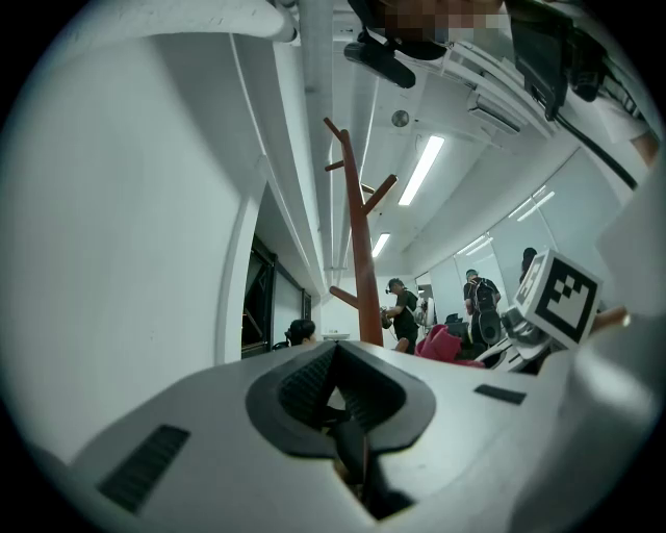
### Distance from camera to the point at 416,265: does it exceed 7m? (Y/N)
N

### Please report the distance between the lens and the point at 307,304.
3.17m

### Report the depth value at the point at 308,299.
3.30m

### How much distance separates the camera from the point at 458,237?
2.74m

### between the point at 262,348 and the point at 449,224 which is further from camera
the point at 449,224

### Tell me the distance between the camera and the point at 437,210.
2.98m

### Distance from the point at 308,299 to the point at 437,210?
3.44m

